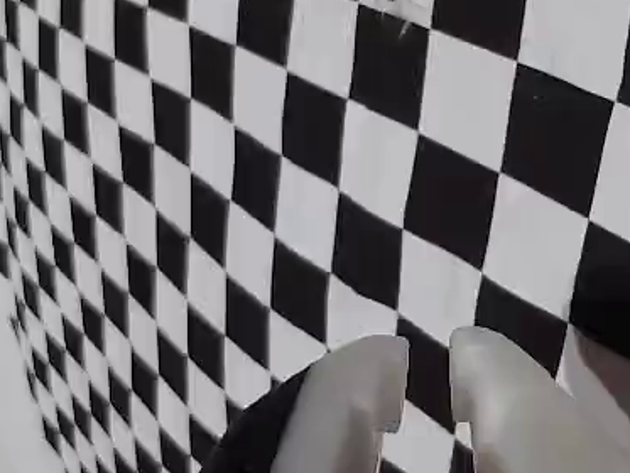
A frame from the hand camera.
Question: Less than 460 mm between the lens and the surface at <396, 272>?
Answer: yes

Question: Less than 200 mm between the lens and the surface at <561, 313>?
Answer: yes

Question: Less than 100 mm between the lens and the surface at <110, 154>?
Answer: no

